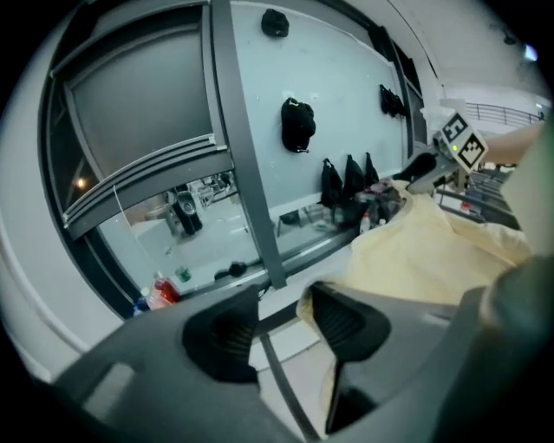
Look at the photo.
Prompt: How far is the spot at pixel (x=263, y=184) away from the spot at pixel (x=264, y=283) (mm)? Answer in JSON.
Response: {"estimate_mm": 504}

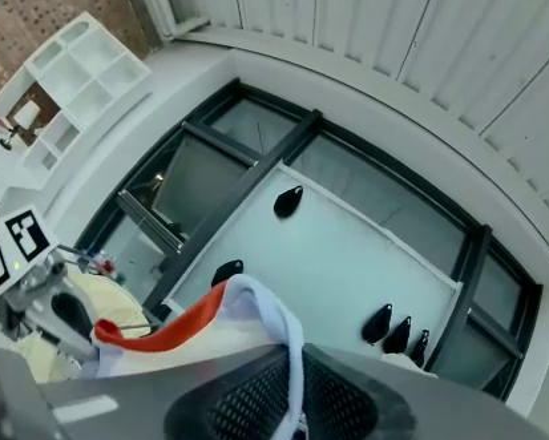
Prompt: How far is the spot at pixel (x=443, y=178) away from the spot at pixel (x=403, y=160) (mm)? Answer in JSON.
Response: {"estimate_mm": 334}

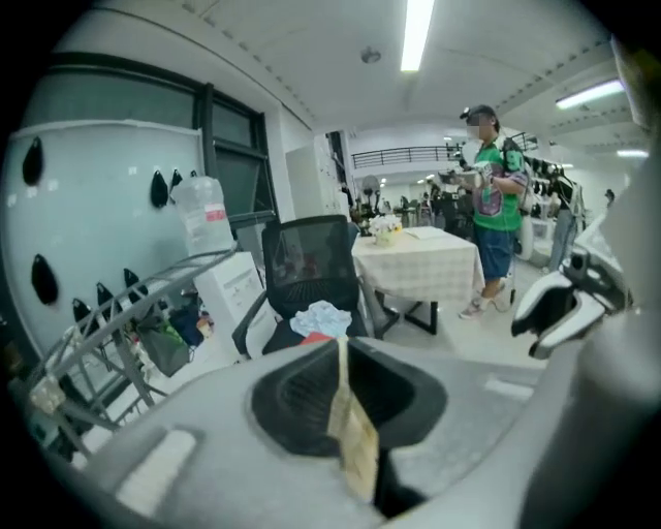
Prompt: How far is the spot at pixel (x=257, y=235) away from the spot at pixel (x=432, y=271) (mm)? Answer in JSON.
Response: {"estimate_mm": 2130}

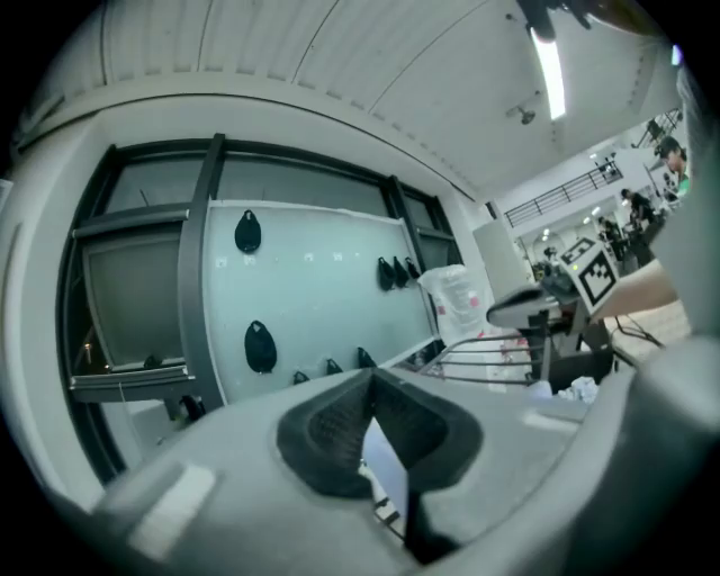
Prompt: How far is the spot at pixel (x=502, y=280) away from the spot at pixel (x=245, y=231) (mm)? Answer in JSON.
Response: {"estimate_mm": 2438}

